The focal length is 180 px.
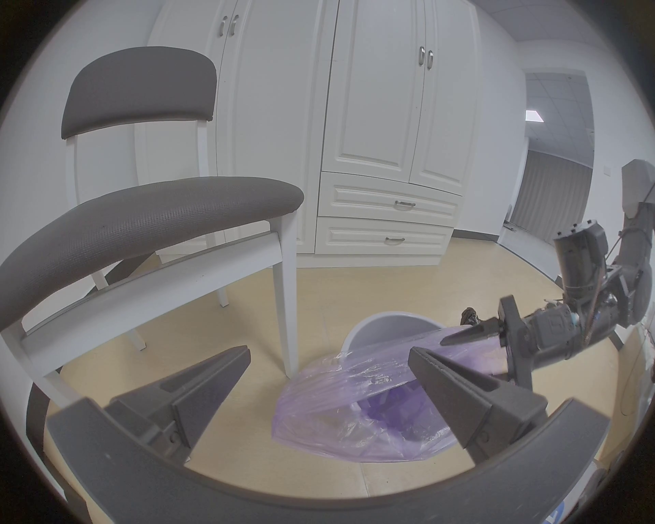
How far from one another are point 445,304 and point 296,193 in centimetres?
81.2

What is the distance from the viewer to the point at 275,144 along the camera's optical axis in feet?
1.818

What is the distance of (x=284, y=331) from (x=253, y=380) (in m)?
0.222

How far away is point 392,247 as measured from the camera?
0.877m

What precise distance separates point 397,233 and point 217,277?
83.6cm

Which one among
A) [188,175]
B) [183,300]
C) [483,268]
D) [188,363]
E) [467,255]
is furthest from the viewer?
[467,255]

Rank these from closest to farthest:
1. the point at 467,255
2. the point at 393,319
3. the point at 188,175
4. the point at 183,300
the point at 183,300 → the point at 393,319 → the point at 188,175 → the point at 467,255

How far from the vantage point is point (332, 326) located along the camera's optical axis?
567 mm

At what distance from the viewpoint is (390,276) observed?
86.4cm

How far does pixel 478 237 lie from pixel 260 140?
7.702 ft

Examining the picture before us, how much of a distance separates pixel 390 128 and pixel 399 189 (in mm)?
262

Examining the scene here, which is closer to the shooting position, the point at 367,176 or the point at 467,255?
the point at 367,176

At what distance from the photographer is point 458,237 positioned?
5.339ft

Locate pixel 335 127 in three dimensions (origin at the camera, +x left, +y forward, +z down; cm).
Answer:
(-3.3, 55.6, -50.3)

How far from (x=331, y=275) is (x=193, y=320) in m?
0.598

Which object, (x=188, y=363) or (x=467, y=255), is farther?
(x=467, y=255)

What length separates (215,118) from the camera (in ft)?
1.495

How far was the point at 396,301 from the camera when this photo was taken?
0.702 metres

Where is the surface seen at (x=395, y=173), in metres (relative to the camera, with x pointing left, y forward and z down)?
(-0.298, 0.680, -0.386)

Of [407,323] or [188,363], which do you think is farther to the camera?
[188,363]

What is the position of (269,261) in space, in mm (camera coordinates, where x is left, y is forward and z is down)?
(69, 208, -2)

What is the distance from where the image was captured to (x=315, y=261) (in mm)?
856

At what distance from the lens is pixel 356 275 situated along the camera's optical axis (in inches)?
33.46
